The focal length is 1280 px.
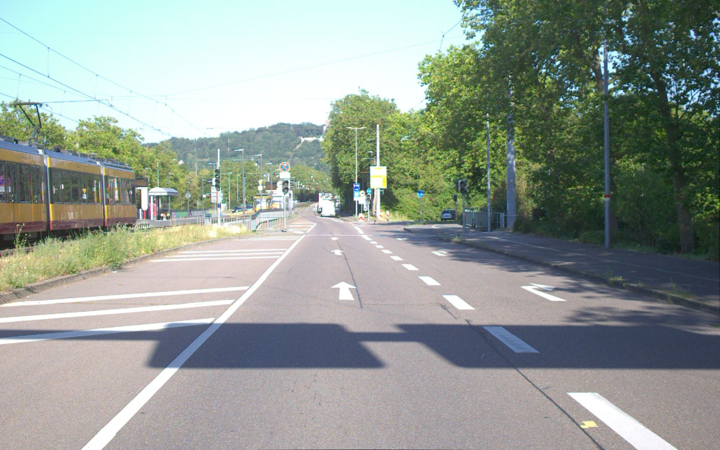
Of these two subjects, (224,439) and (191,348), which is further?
(191,348)

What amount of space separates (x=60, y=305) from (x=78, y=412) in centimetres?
1015

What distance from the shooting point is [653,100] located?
38.3 m

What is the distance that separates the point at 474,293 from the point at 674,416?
1386 cm

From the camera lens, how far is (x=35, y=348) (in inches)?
524

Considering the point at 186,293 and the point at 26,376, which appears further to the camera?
the point at 186,293

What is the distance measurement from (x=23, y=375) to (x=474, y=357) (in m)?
4.56

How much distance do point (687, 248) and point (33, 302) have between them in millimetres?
24133

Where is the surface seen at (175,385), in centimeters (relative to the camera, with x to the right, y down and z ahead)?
(-153, 137, 1075)

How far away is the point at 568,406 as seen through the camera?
32.8ft

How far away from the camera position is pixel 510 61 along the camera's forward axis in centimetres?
4646

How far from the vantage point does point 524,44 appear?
148 feet

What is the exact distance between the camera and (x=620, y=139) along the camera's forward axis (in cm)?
4504

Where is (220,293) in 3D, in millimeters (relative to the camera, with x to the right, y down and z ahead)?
(-2379, 1253, 22316)

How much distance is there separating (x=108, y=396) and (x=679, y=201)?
28.9 metres

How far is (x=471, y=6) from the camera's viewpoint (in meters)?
57.4

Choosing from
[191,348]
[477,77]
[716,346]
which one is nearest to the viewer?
[191,348]

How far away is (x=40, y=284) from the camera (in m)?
21.5

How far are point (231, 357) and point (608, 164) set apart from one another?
3457 centimetres

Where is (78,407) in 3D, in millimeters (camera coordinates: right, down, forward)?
(-2073, 1378, 9526)

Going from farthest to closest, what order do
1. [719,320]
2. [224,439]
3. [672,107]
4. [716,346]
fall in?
1. [672,107]
2. [719,320]
3. [716,346]
4. [224,439]

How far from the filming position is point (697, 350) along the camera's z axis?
46.7 feet

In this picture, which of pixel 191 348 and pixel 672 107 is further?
pixel 672 107
